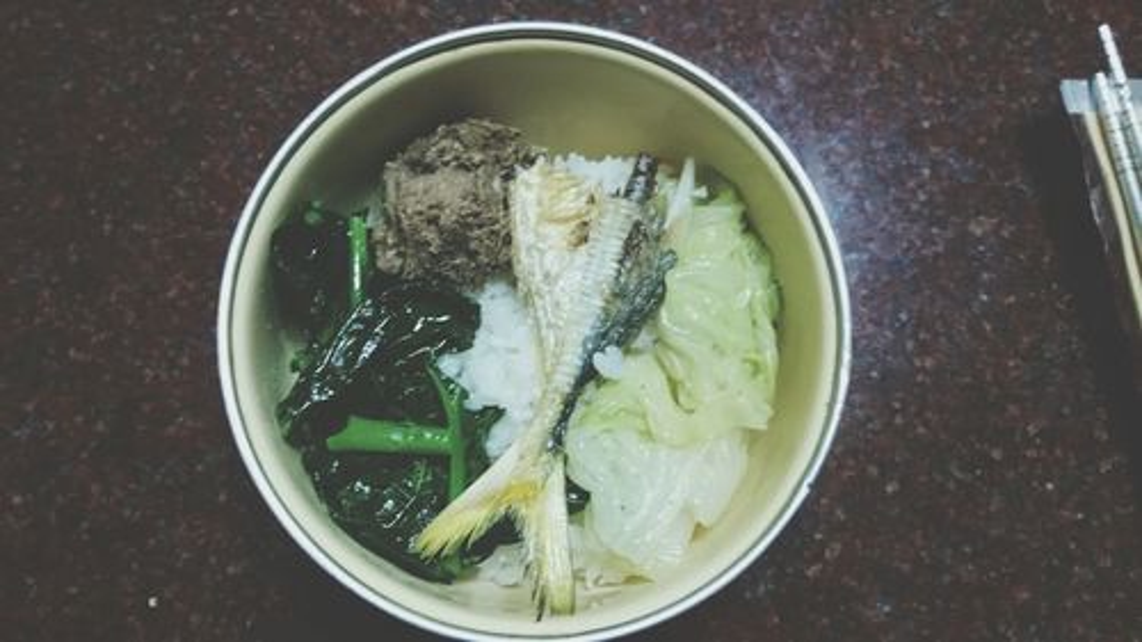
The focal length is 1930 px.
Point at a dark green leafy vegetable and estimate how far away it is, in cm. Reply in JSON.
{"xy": [403, 412], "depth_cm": 46.1}
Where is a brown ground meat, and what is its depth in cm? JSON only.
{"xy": [451, 204], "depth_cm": 45.5}
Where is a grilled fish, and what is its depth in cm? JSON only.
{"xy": [572, 321], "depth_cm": 45.6}
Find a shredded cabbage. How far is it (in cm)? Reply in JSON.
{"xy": [681, 391], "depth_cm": 45.6}
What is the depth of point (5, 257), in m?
0.497
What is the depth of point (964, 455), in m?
0.494
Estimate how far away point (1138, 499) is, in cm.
49.6
